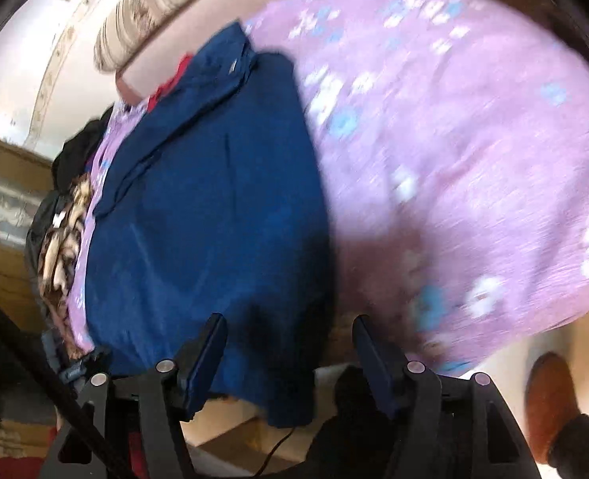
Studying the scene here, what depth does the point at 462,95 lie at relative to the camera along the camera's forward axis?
0.360 ft

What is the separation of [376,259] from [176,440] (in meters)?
0.12

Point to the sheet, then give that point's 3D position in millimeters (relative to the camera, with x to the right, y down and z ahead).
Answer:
(472, 159), at (99, -46, 104)

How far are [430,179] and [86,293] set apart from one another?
2.063ft

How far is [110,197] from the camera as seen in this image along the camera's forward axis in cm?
42.7

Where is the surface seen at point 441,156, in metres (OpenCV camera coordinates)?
(0.083, -0.048, 0.114)

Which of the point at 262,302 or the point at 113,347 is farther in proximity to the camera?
the point at 113,347

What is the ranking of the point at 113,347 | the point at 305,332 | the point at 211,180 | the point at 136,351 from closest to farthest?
the point at 305,332
the point at 211,180
the point at 136,351
the point at 113,347

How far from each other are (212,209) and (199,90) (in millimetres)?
251

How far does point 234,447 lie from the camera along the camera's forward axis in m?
0.45

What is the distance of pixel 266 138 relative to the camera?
0.623ft

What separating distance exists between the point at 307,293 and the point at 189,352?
0.08 m

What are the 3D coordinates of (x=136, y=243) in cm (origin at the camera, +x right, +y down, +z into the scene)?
(-19.2, 0.2, 25.0)

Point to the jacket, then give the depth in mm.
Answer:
(214, 219), 195 mm

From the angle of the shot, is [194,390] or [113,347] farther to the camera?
[113,347]

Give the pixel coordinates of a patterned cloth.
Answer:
(64,239)

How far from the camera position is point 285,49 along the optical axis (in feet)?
0.79

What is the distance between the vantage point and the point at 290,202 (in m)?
0.16

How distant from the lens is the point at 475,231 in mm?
99

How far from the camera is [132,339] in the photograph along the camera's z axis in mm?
252
